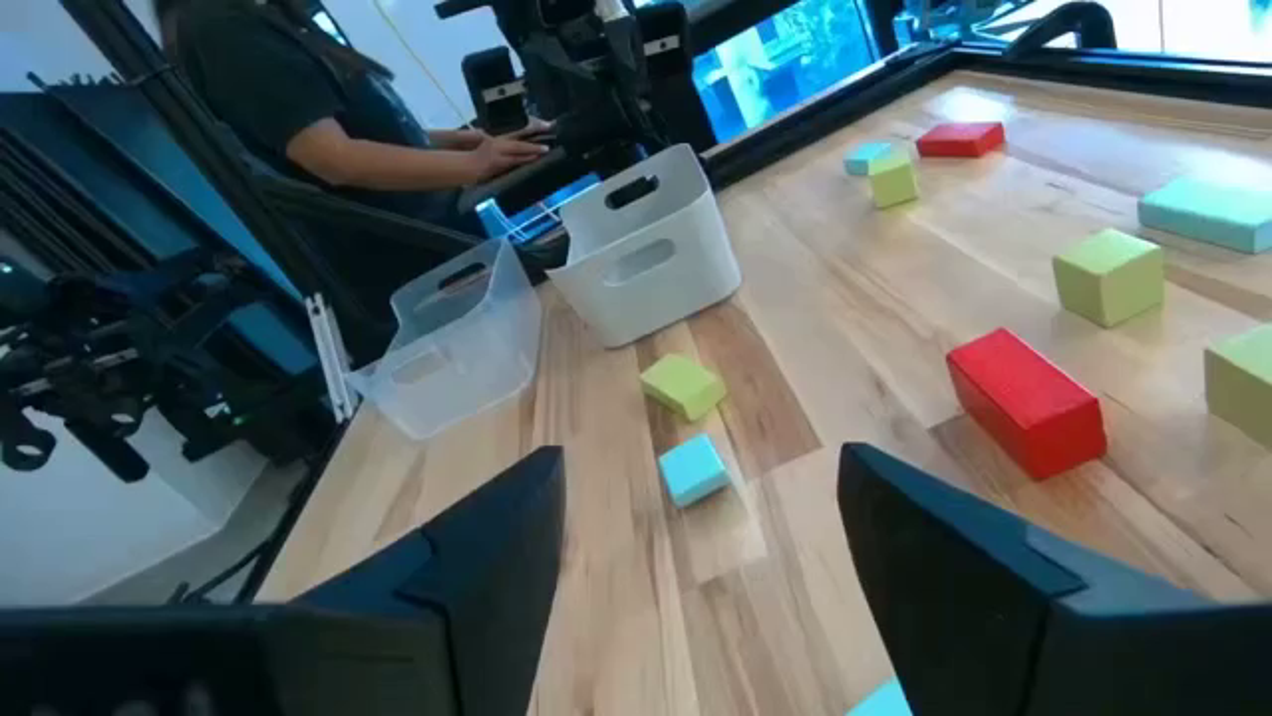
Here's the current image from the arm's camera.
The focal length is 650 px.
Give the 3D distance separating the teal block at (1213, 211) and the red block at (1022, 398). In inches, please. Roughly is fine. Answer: That's roughly 6 in.
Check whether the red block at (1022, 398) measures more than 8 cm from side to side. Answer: Nope.
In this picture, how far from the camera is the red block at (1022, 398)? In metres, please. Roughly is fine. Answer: 0.25 m or so.
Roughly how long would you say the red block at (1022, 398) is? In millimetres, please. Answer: Maybe 65 mm.
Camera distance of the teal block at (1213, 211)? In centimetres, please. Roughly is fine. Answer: Looks like 31 cm.
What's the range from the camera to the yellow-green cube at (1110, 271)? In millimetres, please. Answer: Approximately 288 mm.
